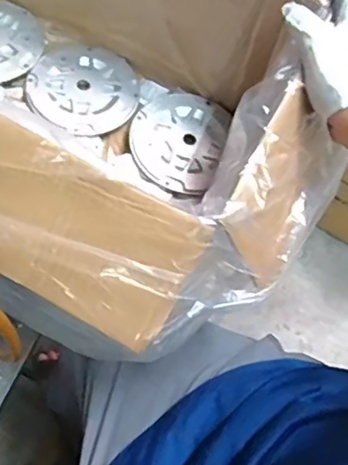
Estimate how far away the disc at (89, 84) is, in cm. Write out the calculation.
Edge pixels: (23, 89), (140, 89)
True size ≈ 14.5 cm
Size in the image = 140 - 23 = 117 px
Focal length ≈ 550 px
Depth = focal length × true size / size in the image = 550 × 14.5 / 117 = 68.2 cm
